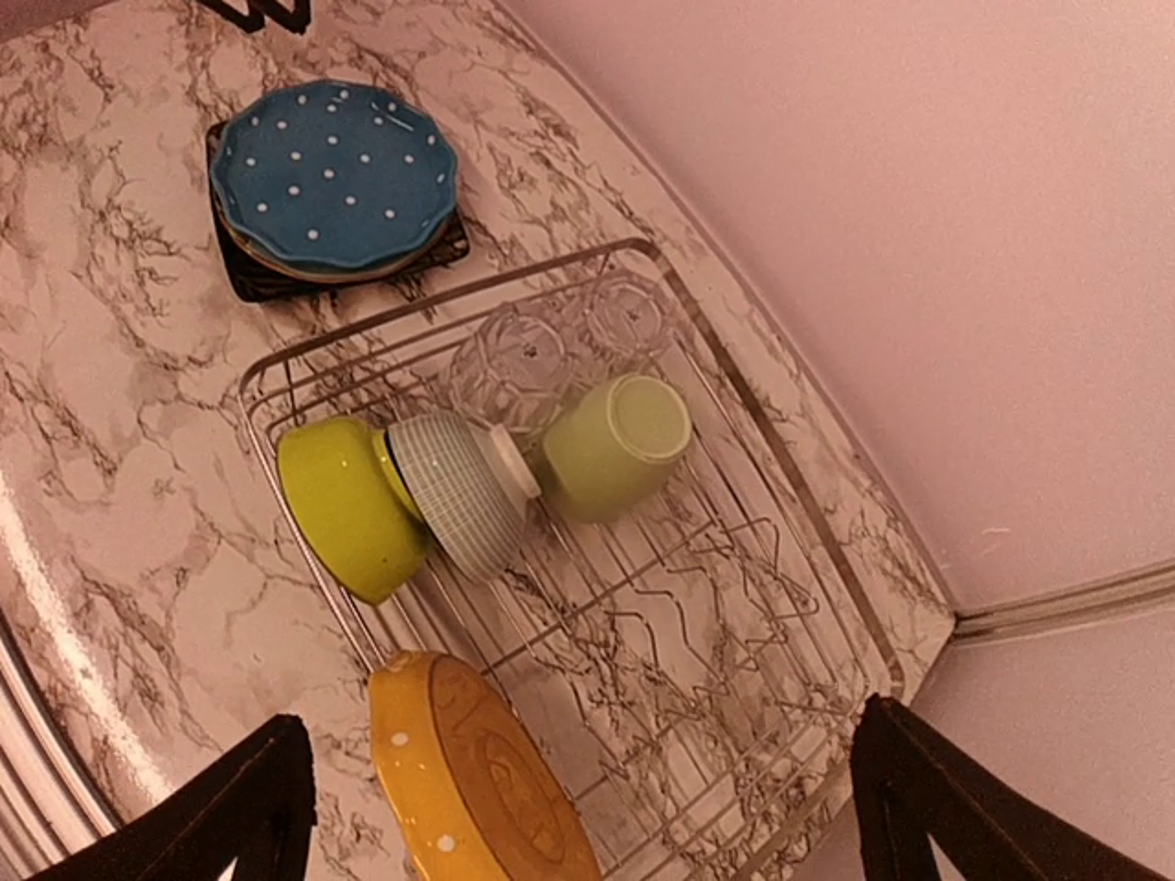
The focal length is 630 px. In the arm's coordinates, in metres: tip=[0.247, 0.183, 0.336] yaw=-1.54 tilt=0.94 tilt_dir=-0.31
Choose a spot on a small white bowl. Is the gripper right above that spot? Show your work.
Small white bowl: at (470, 485)
Where the gripper would land: (407, 712)
Offset right in the picture ≈ 0.034 m
Offset up in the picture ≈ 0.116 m
Picture right, in the arm's axes = (cos(yaw), sin(yaw)) = (cos(-1.54), sin(-1.54)) = (0.031, -1.000)
Picture up, in the arm's axes = (-sin(yaw), cos(yaw)) = (1.000, 0.031)
Move = offset right · picture right + offset up · picture up = 0.034 · (0.031, -1.000) + 0.116 · (1.000, 0.031) = (0.117, -0.030) m
Goal = tip + move = (0.247, 0.183) + (0.117, -0.030) = (0.364, 0.153) m
Distance to move = √(0.117² + (-0.030)²) = 0.121 m
Lined up (within 0.02 m)? 0.121 ≥ 0.02, so no
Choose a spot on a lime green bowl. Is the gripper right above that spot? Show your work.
Lime green bowl: at (357, 514)
Where the gripper would land: (407, 712)
Offset right in the picture ≈ -0.024 m
Offset up in the picture ≈ 0.093 m
Picture right, in the arm's axes = (cos(yaw), sin(yaw)) = (cos(-1.54), sin(-1.54)) = (0.031, -1.000)
Picture up, in the arm's axes = (-sin(yaw), cos(yaw)) = (1.000, 0.031)
Move = offset right · picture right + offset up · picture up = -0.024 · (0.031, -1.000) + 0.093 · (1.000, 0.031) = (0.092, 0.027) m
Goal = tip + move = (0.247, 0.183) + (0.092, 0.027) = (0.339, 0.210) m
Distance to move = √(0.092² + 0.027²) = 0.096 m
Lined up (within 0.02 m)? 0.096 ≥ 0.02, so no
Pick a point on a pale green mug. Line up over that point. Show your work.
Pale green mug: at (614, 448)
Where the gripper would land: (407, 712)
Offset right in the picture ≈ 0.112 m
Offset up in the picture ≈ 0.145 m
Picture right, in the arm's axes = (cos(yaw), sin(yaw)) = (cos(-1.54), sin(-1.54)) = (0.031, -1.000)
Picture up, in the arm's axes = (-sin(yaw), cos(yaw)) = (1.000, 0.031)
Move = offset right · picture right + offset up · picture up = 0.112 · (0.031, -1.000) + 0.145 · (1.000, 0.031) = (0.148, -0.108) m
Goal = tip + move = (0.247, 0.183) + (0.148, -0.108) = (0.395, 0.075) m
Distance to move = √(0.148² + (-0.108)²) = 0.183 m
Lined up to begin with (within 0.02 m)? 0.183 ≥ 0.02, so no
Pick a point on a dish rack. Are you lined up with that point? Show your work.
Dish rack: at (687, 652)
Where the gripper would land: (407, 712)
Offset right in the picture ≈ 0.239 m
Offset up in the picture ≈ 0.040 m
Picture right, in the arm's axes = (cos(yaw), sin(yaw)) = (cos(-1.54), sin(-1.54)) = (0.031, -1.000)
Picture up, in the arm's axes = (-sin(yaw), cos(yaw)) = (1.000, 0.031)
Move = offset right · picture right + offset up · picture up = 0.239 · (0.031, -1.000) + 0.040 · (1.000, 0.031) = (0.047, -0.238) m
Goal = tip + move = (0.247, 0.183) + (0.047, -0.238) = (0.294, -0.055) m
Distance to move = √(0.047² + (-0.238)²) = 0.243 m
Lined up (within 0.02 m)? 0.243 ≥ 0.02, so no
